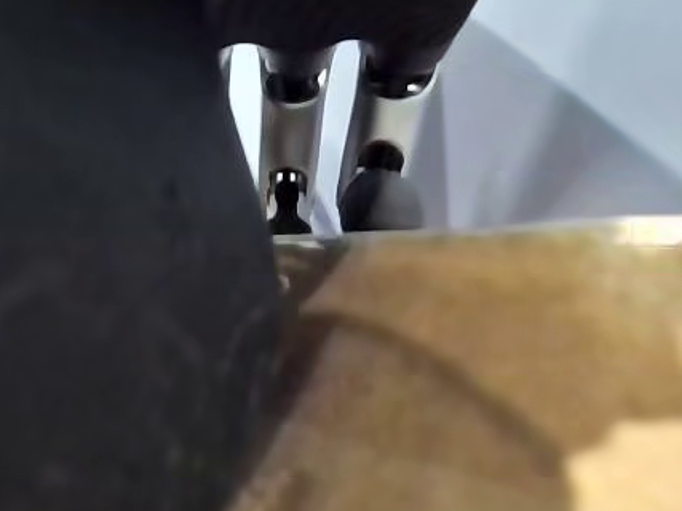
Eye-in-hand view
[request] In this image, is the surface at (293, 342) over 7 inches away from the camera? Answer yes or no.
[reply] No
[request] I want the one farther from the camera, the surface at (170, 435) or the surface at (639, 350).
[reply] surface at (639, 350)
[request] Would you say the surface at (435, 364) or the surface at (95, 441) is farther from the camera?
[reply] surface at (435, 364)
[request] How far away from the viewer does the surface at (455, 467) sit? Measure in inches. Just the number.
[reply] 3.3
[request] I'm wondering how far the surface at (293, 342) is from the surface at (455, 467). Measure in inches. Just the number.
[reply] 1.3
